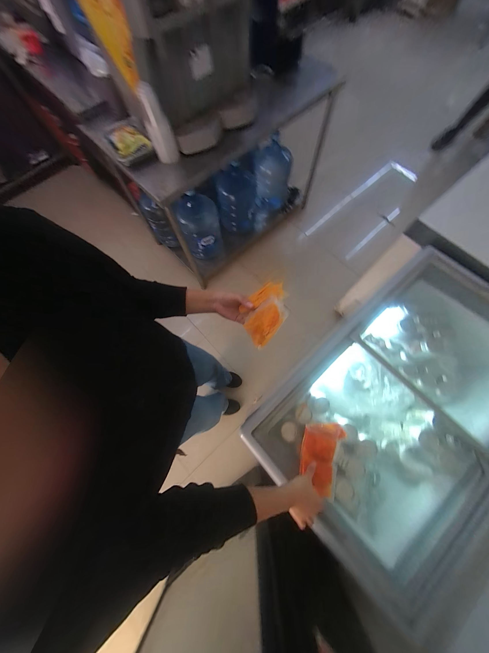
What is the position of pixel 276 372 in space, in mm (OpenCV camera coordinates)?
(227, 333, 1496)

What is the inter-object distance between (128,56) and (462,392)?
164.4 centimetres

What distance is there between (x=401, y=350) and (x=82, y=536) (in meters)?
0.973

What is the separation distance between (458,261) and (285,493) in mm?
920

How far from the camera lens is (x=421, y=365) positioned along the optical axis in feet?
2.761

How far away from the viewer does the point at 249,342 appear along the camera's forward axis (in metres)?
1.583

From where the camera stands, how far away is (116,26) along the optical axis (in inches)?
25.52

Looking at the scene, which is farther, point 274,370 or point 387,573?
point 274,370

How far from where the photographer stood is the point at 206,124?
91.3 centimetres

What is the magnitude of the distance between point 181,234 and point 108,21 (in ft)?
2.242

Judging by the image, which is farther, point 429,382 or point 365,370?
point 429,382

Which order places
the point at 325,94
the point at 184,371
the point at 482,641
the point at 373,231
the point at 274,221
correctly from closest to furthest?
the point at 184,371 < the point at 482,641 < the point at 325,94 < the point at 274,221 < the point at 373,231

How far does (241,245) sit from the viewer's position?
5.820 feet

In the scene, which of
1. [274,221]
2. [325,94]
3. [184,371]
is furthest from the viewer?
[274,221]

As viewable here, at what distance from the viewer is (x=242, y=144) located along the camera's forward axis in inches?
40.88

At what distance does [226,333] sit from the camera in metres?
1.608

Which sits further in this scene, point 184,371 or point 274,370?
point 274,370

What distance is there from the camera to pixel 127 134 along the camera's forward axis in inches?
36.40

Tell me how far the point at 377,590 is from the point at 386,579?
0.115ft

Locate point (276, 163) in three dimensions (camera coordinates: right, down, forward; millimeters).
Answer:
(228, -1155, 1473)

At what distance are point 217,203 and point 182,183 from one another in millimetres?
540

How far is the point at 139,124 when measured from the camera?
958mm

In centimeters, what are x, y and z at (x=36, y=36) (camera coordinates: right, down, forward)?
(-122.6, -170.6, 122.4)
